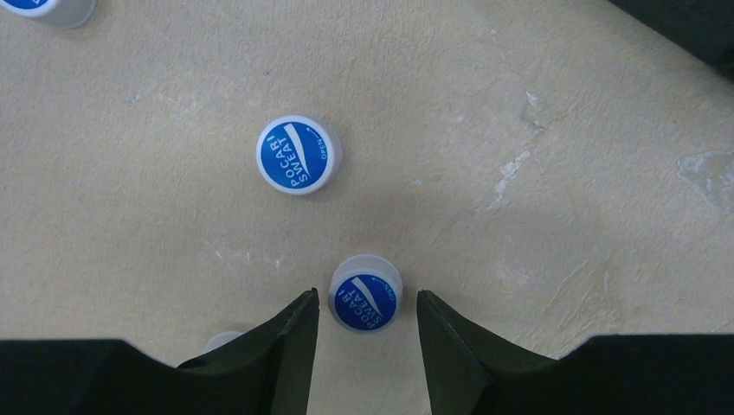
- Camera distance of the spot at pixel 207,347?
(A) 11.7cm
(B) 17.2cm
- (B) 17.2cm
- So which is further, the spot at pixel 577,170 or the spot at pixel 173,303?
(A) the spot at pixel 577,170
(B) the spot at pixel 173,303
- (B) the spot at pixel 173,303
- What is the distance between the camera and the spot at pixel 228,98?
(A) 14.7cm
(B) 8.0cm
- (A) 14.7cm
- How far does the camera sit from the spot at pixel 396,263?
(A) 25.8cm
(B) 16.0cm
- (B) 16.0cm
